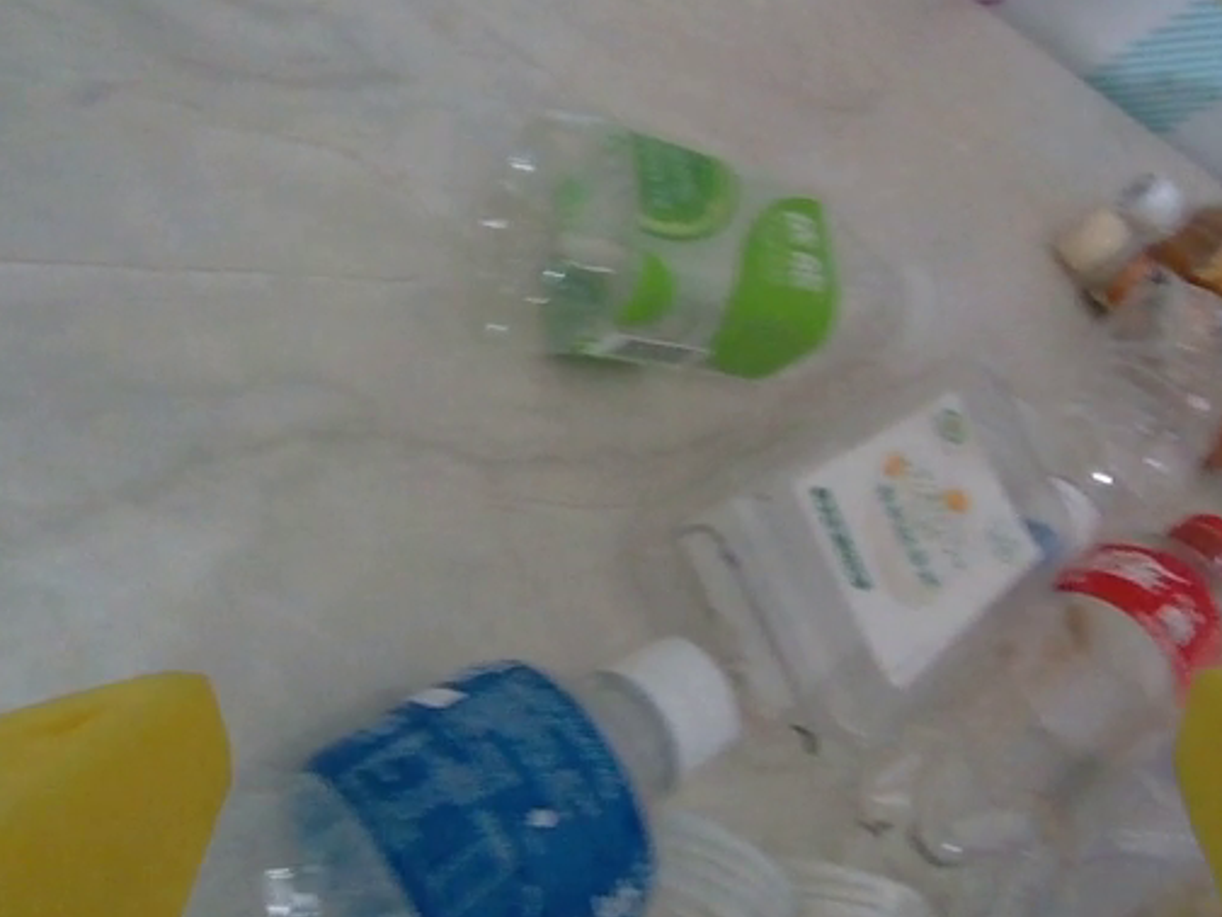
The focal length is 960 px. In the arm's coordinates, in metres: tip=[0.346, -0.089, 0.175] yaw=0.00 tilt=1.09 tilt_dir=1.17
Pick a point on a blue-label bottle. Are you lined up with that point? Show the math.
Blue-label bottle: pixel (476, 796)
Where the gripper would land if it went straight down: (335, 795)
Offset right in the image ≈ 0.021 m
Offset up in the image ≈ 0.000 m
Image right, in the arm's axes = (cos(yaw), sin(yaw)) = (cos(0.00), sin(0.00)) = (1.000, 0.000)
Image up, in the arm's axes = (-sin(yaw), cos(yaw)) = (0.000, 1.000)
Move = offset right × image right + offset up × image up = 0.021 × (1.000, 0.000) + 0.000 × (0.000, 1.000) = (0.021, 0.000) m
Goal = tip + move = (0.346, -0.089) + (0.021, 0.000) = (0.367, -0.089) m
Length of the move = √(0.021² + 0.000²) = 0.021 m
Lined up (within 0.02 m)? 0.021 ≥ 0.02, so no
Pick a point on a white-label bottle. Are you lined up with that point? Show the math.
White-label bottle: pixel (912, 530)
Where the gripper would land if it went straight down: (335, 795)
Offset right in the image ≈ 0.150 m
Offset up in the image ≈ 0.076 m
Image right, in the arm's axes = (cos(yaw), sin(yaw)) = (cos(0.00), sin(0.00)) = (1.000, 0.000)
Image up, in the arm's axes = (-sin(yaw), cos(yaw)) = (0.000, 1.000)
Move = offset right × image right + offset up × image up = 0.150 × (1.000, 0.000) + 0.076 × (0.000, 1.000) = (0.150, 0.076) m
Goal = tip + move = (0.346, -0.089) + (0.150, 0.076) = (0.496, -0.013) m
Length of the move = √(0.150² + 0.076²) = 0.168 m
Lined up (within 0.02 m)? 0.168 ≥ 0.02, so no
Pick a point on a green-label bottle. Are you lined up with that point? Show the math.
Green-label bottle: pixel (682, 251)
Where the gripper would land if it went straight down: (335, 795)
Offset right in the image ≈ 0.063 m
Offset up in the image ≈ 0.134 m
Image right, in the arm's axes = (cos(yaw), sin(yaw)) = (cos(0.00), sin(0.00)) = (1.000, 0.000)
Image up, in the arm's axes = (-sin(yaw), cos(yaw)) = (0.000, 1.000)
Move = offset right × image right + offset up × image up = 0.063 × (1.000, 0.000) + 0.134 × (0.000, 1.000) = (0.063, 0.134) m
Goal = tip + move = (0.346, -0.089) + (0.063, 0.134) = (0.409, 0.045) m
Length of the move = √(0.063² + 0.134²) = 0.148 m
Lined up (within 0.02 m)? 0.148 ≥ 0.02, so no
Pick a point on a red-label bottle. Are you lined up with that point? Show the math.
Red-label bottle: pixel (1143, 602)
Where the gripper would land if it went straight down: (335, 795)
Offset right in the image ≈ 0.256 m
Offset up in the image ≈ 0.069 m
Image right, in the arm's axes = (cos(yaw), sin(yaw)) = (cos(0.00), sin(0.00)) = (1.000, 0.000)
Image up, in the arm's axes = (-sin(yaw), cos(yaw)) = (0.000, 1.000)
Move = offset right × image right + offset up × image up = 0.256 × (1.000, 0.000) + 0.069 × (0.000, 1.000) = (0.256, 0.069) m
Goal = tip + move = (0.346, -0.089) + (0.256, 0.069) = (0.602, -0.020) m
Length of the move = √(0.256² + 0.069²) = 0.265 m
Lined up (within 0.02 m)? 0.265 ≥ 0.02, so no
